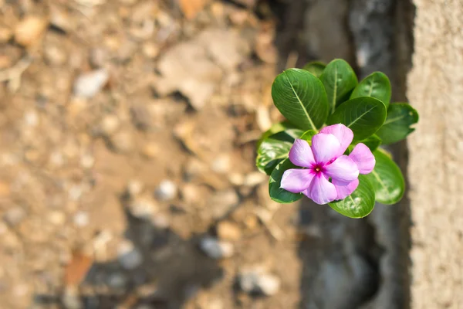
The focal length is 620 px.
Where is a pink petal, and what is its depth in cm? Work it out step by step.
Pixel: (296, 180)
Edges: (280, 185), (314, 174)
Size in pixels = sqrt((314 - 280)^2 + (185 - 174)^2) = 36 px
Real size: about 1.6 cm
Depth = focal length * real size / size in pixels = 620 * 1.6 / 36 = 27.6 cm
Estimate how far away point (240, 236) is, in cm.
43.4
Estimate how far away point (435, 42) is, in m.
0.357
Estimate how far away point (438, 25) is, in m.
0.354
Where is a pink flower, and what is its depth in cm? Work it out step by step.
Pixel: (327, 165)
Edges: (281, 187), (367, 147)
Size in pixels = sqrt((367 - 281)^2 + (187 - 147)^2) = 95 px
Real size: about 4.2 cm
Depth = focal length * real size / size in pixels = 620 * 4.2 / 95 = 27.4 cm
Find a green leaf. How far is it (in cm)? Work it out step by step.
Pixel: (300, 98)
Edges: (282, 73), (321, 125)
Size in pixels = sqrt((321 - 282)^2 + (125 - 73)^2) = 65 px
Real size: about 3.1 cm
Depth = focal length * real size / size in pixels = 620 * 3.1 / 65 = 29.6 cm
